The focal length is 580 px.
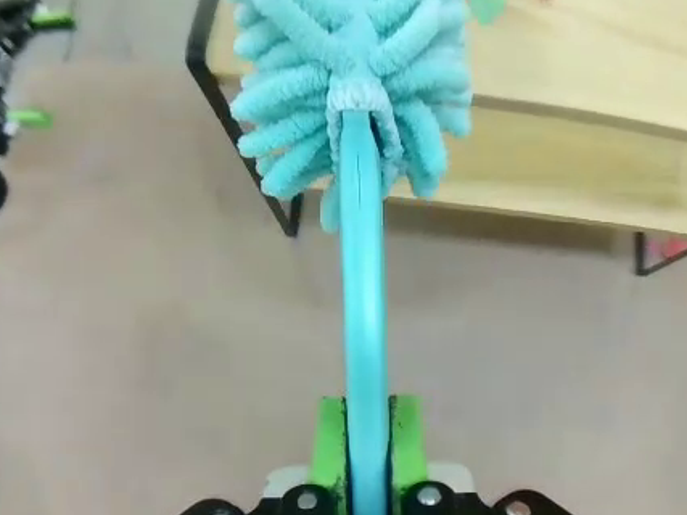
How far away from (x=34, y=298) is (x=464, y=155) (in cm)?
51.4

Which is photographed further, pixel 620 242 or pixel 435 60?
pixel 620 242

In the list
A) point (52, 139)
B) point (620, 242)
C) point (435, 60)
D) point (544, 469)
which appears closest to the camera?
point (435, 60)

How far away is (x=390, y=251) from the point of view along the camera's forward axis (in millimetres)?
620

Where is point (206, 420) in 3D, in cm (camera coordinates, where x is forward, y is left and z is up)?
(59.2, 14.6, -17.5)

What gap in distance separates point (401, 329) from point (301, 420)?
14.2cm

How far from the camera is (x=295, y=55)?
0.415 ft

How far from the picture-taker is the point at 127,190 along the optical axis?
25.51 inches

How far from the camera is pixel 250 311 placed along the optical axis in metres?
0.614

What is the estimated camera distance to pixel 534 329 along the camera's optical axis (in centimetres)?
59.7

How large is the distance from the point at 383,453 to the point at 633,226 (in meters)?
0.416

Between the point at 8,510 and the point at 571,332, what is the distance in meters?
0.694

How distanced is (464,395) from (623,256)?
0.242m

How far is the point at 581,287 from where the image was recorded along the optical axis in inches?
23.73

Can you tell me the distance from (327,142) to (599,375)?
0.551 metres

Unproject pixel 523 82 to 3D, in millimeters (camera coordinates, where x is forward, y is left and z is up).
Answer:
(287, -96, 92)

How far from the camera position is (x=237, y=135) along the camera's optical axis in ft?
1.200

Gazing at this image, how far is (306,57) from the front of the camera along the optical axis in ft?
0.409

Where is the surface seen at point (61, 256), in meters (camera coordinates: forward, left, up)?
(0.636, 0.336, 0.001)

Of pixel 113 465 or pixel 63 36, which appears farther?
pixel 63 36

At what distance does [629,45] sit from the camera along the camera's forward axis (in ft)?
0.956

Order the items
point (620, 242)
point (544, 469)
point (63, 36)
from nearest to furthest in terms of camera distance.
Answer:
1. point (544, 469)
2. point (620, 242)
3. point (63, 36)

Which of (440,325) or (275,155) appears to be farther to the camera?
(440,325)
